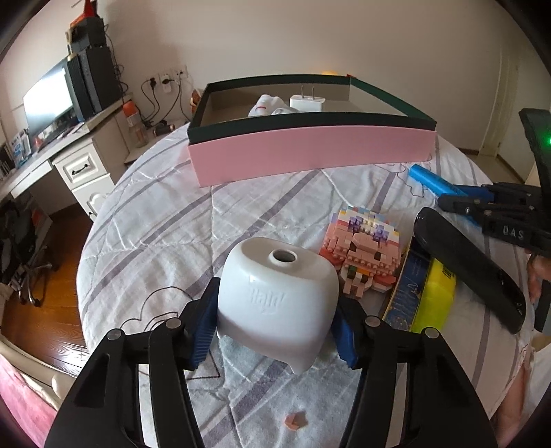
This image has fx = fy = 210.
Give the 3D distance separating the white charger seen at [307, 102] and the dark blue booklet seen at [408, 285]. 20.3 centimeters
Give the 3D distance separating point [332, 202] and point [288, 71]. 124.8 centimeters
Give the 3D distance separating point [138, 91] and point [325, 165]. 130.9 centimeters
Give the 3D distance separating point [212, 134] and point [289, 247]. 11.9 centimeters
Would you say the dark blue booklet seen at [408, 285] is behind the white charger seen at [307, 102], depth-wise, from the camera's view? No
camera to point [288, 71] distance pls 102.0 centimeters
